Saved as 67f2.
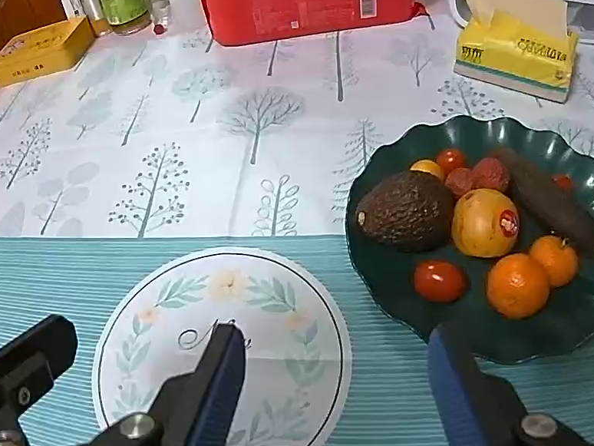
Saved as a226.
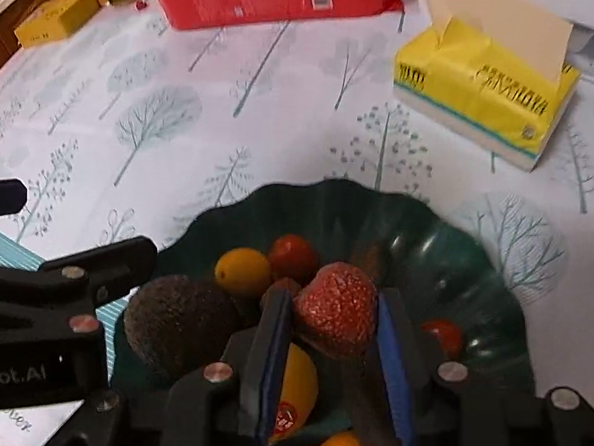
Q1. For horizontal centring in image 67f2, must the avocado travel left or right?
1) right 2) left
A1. 2)

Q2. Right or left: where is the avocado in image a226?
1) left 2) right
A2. 1)

